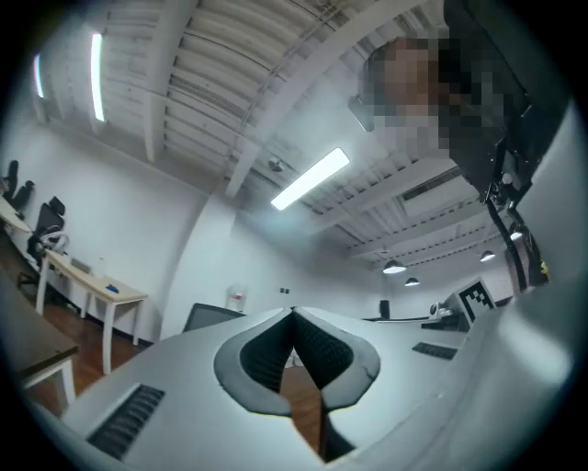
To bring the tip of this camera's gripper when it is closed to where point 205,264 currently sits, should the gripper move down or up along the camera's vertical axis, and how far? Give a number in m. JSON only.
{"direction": "down", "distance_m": 0.379}

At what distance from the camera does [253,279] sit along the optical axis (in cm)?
231.6

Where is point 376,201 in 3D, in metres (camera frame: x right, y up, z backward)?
(1.319, 0.537, -2.030)

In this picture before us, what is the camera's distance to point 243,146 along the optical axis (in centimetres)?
179.6

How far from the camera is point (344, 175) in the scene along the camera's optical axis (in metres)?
2.035

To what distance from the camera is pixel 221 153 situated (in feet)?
6.223

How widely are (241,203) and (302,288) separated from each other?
214.8cm

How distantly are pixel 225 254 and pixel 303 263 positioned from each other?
5.553 ft

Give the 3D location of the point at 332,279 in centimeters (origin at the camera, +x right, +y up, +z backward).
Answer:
(98.7, -119.9, -351.0)

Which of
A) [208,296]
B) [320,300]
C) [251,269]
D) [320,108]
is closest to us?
[320,108]

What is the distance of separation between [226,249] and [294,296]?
161.1 centimetres

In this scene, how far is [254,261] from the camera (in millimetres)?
2431

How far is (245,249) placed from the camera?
94.63 inches

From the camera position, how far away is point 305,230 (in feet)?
10.758

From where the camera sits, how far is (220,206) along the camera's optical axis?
7.009 feet

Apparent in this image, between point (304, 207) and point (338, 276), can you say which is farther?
point (338, 276)

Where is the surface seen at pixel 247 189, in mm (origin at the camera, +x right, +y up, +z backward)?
(-930, 869, -2581)

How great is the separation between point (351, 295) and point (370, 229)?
205.1 centimetres

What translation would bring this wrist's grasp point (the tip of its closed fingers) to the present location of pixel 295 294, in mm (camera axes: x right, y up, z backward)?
(2, -1199, -2604)

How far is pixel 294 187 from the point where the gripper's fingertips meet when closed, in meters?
1.642

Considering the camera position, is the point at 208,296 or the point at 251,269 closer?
the point at 208,296

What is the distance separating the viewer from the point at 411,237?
283.0cm

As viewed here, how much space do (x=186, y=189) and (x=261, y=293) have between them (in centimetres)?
228.4

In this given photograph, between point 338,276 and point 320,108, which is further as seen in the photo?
point 338,276

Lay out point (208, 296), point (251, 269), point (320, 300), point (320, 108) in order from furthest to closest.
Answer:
point (320, 300), point (251, 269), point (208, 296), point (320, 108)

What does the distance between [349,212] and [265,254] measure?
1745mm

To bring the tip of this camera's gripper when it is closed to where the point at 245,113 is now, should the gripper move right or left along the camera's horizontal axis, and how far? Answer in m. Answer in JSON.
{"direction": "left", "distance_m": 0.627}
